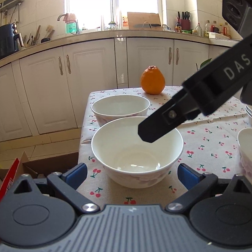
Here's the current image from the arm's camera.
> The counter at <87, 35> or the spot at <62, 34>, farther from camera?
spot at <62, 34>
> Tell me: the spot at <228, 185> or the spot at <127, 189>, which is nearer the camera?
spot at <228, 185>
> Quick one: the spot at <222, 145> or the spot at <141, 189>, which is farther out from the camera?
spot at <222, 145>
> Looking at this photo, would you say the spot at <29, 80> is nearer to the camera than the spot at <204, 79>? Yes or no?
no
